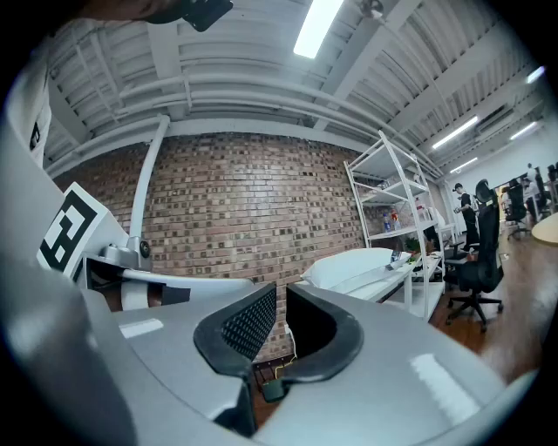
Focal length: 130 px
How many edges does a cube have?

Twelve

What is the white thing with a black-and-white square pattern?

A cube-like block with a printed marker

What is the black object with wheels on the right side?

It is an office chair.

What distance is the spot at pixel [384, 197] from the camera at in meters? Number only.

1.28

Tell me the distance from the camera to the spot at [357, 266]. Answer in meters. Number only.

0.64

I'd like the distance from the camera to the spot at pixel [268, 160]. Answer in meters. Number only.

1.30

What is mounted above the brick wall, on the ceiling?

White pipes and a bright light are on the ceiling above the brick wall.

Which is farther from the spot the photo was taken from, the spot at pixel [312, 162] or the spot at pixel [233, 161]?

spot at pixel [312, 162]

